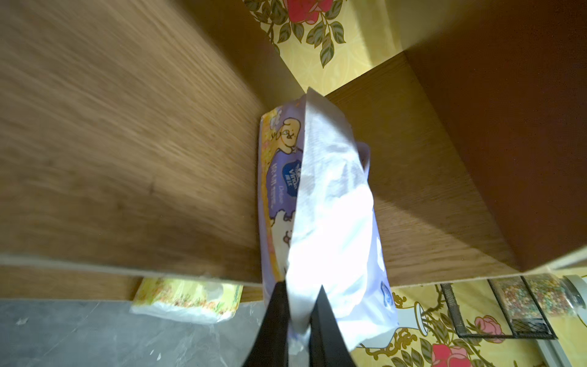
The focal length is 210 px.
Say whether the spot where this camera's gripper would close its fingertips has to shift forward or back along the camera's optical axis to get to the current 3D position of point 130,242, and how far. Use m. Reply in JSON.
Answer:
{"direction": "back", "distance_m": 0.020}

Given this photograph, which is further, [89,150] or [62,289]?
[62,289]

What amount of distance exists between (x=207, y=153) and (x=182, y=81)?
0.137 feet

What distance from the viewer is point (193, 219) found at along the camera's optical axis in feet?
0.324

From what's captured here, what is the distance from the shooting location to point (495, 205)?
5.89 inches

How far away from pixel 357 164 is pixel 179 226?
96 millimetres

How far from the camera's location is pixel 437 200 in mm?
185

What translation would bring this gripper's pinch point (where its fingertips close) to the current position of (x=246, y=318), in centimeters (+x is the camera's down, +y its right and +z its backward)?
(14.8, -7.3, -21.3)

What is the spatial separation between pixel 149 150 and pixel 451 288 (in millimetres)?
641

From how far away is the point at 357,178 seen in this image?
0.109 meters

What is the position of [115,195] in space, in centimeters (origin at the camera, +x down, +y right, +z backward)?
(0.6, -6.6, -7.6)

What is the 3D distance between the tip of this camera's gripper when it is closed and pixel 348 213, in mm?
43

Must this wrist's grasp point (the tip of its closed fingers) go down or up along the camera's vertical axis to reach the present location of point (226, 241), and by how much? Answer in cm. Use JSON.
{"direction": "up", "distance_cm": 1.8}

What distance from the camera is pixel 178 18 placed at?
132 mm

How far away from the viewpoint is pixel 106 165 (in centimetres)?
7.6

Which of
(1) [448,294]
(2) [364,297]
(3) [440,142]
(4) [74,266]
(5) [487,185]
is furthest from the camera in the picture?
(1) [448,294]

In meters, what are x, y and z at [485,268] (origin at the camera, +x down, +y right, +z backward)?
(0.063, 0.141, -0.151)

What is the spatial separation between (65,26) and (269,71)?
17.6 cm

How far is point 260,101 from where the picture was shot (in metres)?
0.192

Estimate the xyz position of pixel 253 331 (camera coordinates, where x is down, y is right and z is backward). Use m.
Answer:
(0.219, -0.063, -0.312)

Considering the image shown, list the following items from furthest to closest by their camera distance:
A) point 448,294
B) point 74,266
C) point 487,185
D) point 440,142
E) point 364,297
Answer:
point 448,294, point 440,142, point 487,185, point 364,297, point 74,266

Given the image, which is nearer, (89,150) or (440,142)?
(89,150)

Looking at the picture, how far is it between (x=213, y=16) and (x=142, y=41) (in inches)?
3.42

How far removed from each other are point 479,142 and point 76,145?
0.724 ft

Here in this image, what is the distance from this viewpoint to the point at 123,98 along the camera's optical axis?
8.8cm

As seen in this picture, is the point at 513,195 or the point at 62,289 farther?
the point at 62,289

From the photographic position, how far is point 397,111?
244 mm
